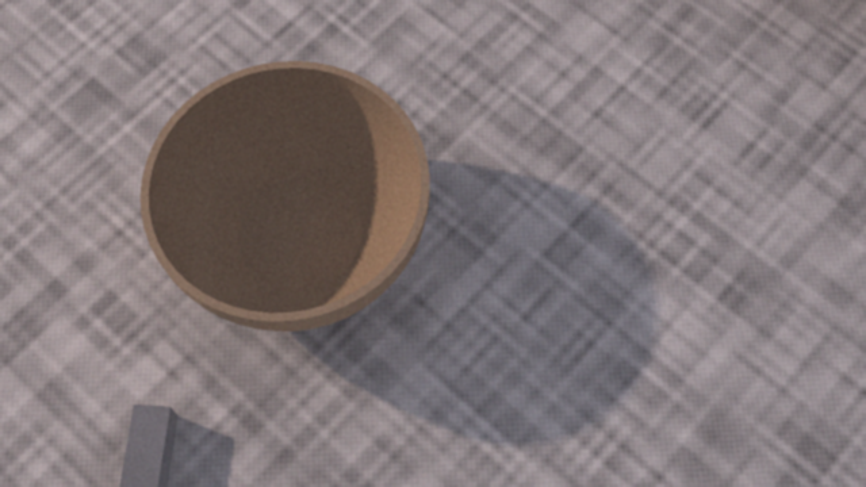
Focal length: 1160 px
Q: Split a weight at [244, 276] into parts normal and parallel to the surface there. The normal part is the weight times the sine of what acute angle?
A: Around 55 degrees
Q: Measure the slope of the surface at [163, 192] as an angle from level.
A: Around 78 degrees
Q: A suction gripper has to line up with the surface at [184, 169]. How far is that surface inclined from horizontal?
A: Around 66 degrees
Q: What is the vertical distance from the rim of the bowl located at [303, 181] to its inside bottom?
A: Around 3 cm
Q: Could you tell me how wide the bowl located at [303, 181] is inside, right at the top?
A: Around 8 cm
